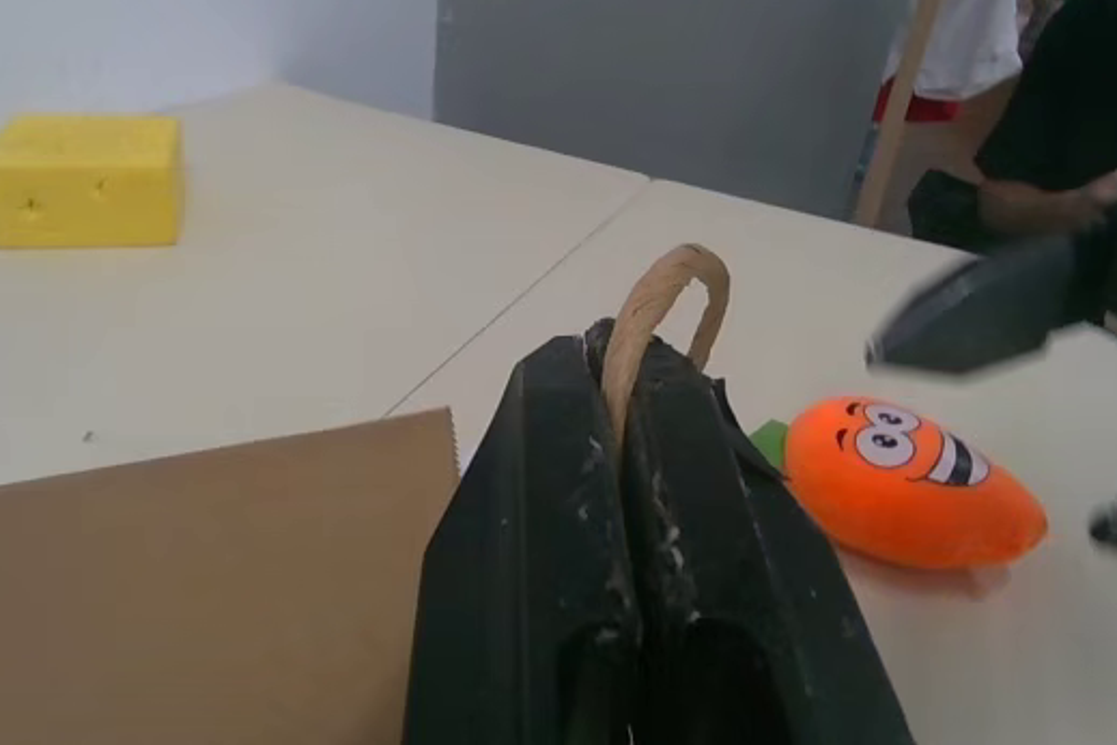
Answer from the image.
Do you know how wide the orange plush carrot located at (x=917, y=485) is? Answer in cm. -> approximately 5.6 cm
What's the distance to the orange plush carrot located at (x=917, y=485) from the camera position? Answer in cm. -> approximately 29.8 cm
